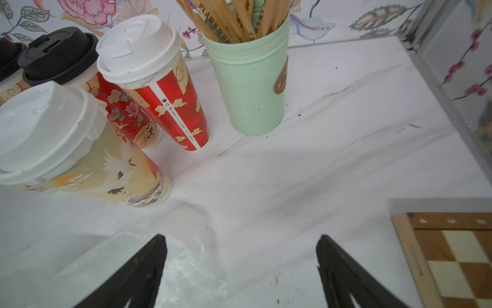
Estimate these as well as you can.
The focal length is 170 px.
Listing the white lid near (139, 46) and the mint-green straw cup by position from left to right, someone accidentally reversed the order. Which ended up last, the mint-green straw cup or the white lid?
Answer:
the white lid
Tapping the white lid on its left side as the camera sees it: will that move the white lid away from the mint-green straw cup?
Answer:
no
